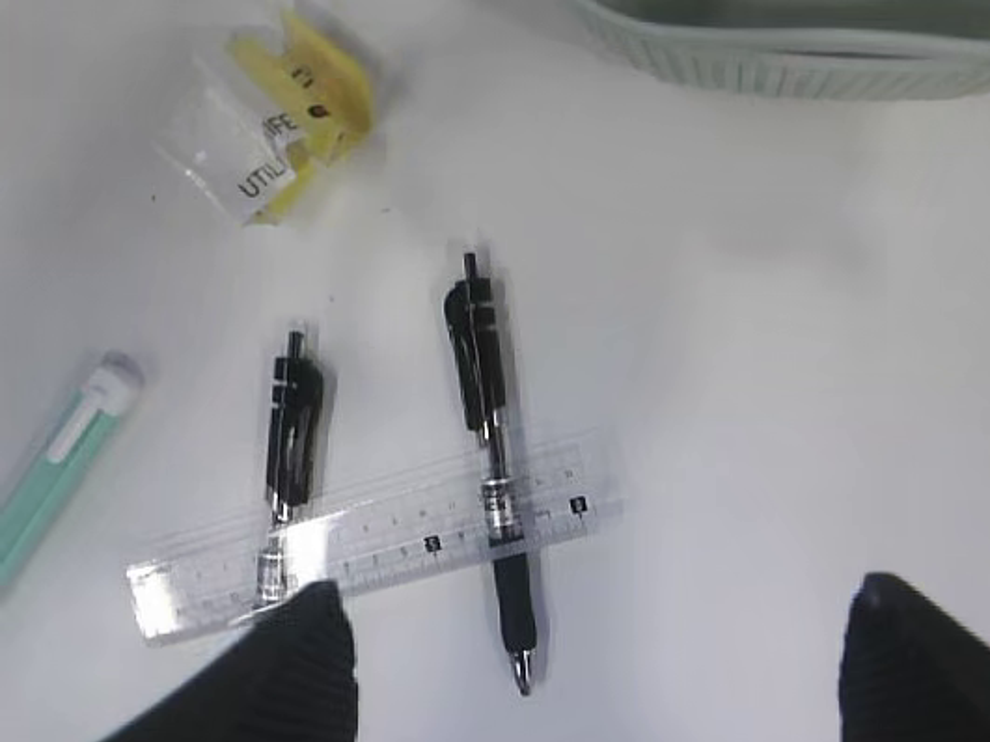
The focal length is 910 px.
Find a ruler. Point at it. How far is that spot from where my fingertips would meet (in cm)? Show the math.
Where the fingertips would meet: at (591, 604), depth ≈ 12.1 cm
Ruler: at (386, 532), depth ≈ 30.2 cm
Ahead = object depth - fingertip depth = 30.2 - 12.1 = 18.1 cm
Right of the fingertips ≈ -6.9 cm
Down from the fingertips ≈ 1.4 cm
Total distance = √(ahead² + right² + down²) = √(18.1² + (-6.9)² + 1.4²) = 19.4 cm
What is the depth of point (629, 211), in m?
0.29
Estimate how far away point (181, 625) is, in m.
0.31
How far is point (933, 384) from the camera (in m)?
0.29
